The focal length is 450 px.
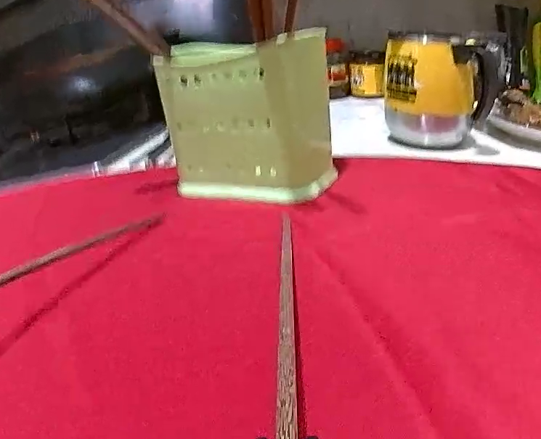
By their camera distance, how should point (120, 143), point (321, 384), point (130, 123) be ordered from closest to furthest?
point (321, 384) → point (120, 143) → point (130, 123)

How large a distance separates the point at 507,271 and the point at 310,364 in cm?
14.0

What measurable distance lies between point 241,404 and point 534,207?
11.29 inches

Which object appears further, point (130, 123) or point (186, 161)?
point (130, 123)

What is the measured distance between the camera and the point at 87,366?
215 millimetres

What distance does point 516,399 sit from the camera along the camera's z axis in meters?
0.159

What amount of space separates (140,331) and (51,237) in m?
0.208

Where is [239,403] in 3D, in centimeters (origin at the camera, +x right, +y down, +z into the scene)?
(-1.4, 7.8, 18.0)

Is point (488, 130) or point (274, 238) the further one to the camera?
point (488, 130)

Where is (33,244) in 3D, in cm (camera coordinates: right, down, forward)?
(-22.1, 1.2, 38.0)

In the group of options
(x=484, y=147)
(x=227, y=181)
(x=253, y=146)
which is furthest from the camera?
(x=484, y=147)

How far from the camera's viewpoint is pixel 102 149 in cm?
63.7

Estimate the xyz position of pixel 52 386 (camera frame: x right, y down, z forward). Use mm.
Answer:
(-116, 81, 203)

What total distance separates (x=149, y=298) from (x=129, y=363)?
58mm

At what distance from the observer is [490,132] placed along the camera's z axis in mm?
551

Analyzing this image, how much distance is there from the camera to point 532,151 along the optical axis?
47.6cm

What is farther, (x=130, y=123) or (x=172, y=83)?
(x=130, y=123)

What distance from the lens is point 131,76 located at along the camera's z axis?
0.687 m

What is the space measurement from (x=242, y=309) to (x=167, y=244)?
0.111m

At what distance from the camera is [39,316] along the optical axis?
0.268 meters

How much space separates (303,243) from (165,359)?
0.129 meters

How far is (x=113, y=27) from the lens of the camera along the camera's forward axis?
89.1 centimetres

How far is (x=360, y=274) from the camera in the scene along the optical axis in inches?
10.24
